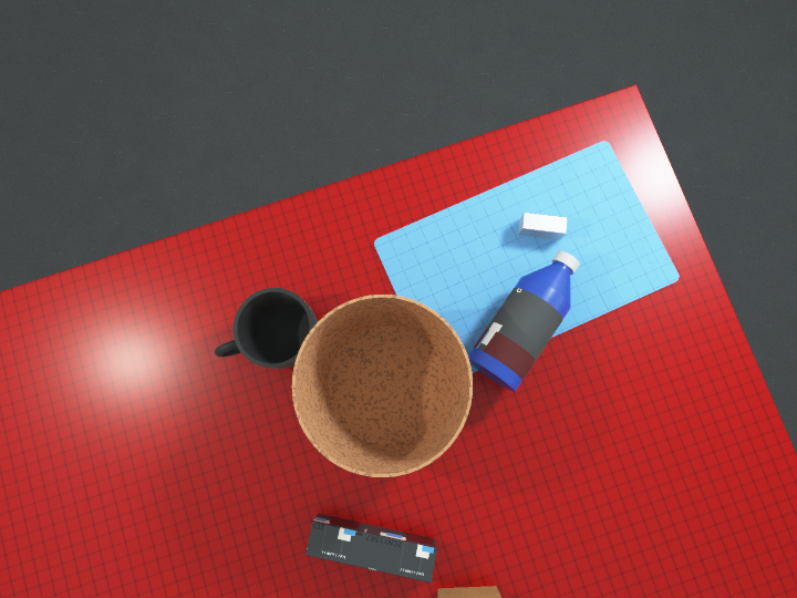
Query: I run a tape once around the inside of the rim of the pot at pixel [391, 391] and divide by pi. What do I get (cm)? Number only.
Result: 17
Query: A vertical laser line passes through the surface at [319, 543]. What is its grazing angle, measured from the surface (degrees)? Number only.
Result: 90
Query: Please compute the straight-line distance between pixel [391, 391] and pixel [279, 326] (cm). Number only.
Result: 16
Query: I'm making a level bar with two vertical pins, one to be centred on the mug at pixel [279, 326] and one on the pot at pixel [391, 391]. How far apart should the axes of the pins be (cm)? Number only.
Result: 14
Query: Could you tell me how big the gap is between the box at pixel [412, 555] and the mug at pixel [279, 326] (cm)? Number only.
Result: 17
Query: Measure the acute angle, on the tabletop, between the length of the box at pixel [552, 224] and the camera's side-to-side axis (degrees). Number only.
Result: 7
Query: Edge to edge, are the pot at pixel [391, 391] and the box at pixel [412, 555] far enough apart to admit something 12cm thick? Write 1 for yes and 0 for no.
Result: 0
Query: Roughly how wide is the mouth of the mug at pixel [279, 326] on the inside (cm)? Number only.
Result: 8
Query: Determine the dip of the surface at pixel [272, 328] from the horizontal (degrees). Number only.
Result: 0
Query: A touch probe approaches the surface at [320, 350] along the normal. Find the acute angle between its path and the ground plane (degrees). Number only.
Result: 7
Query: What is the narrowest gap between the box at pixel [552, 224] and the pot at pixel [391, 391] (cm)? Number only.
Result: 17
